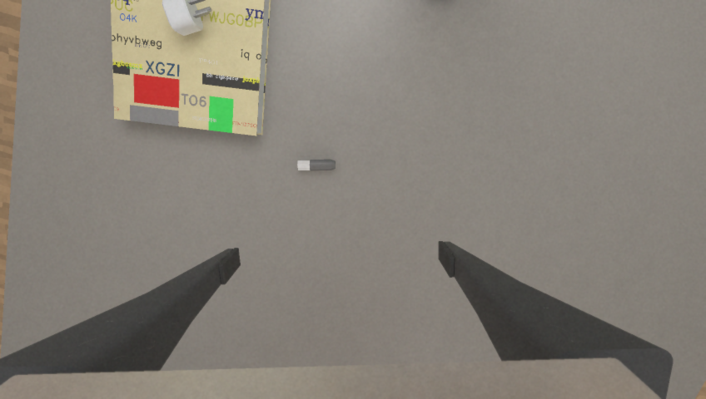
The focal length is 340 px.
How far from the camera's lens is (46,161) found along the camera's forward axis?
1.409 feet

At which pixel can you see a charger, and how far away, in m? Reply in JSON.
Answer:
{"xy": [185, 15], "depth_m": 0.339}

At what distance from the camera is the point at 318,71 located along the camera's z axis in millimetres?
408

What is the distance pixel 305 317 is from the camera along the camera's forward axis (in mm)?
479

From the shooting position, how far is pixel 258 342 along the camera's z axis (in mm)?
487

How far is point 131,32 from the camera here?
37.1 centimetres

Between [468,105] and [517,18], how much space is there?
10.8 centimetres

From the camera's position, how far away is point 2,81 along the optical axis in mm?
1007

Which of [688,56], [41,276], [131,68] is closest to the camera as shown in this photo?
[131,68]

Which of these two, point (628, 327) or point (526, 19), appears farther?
point (628, 327)

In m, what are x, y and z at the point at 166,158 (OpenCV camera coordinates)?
(-0.232, -0.051, 0.430)

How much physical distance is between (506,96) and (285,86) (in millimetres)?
265

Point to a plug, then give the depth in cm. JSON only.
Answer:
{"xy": [316, 165], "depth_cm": 41.9}

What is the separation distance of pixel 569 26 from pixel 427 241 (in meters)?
0.303

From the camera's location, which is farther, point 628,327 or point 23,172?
point 628,327

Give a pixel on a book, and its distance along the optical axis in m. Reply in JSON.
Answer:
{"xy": [191, 66], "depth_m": 0.379}

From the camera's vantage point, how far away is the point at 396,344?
489 mm

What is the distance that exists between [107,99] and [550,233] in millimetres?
580

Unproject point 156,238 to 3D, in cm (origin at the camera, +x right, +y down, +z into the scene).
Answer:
(-25.9, 5.1, 45.2)

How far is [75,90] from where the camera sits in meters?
0.411
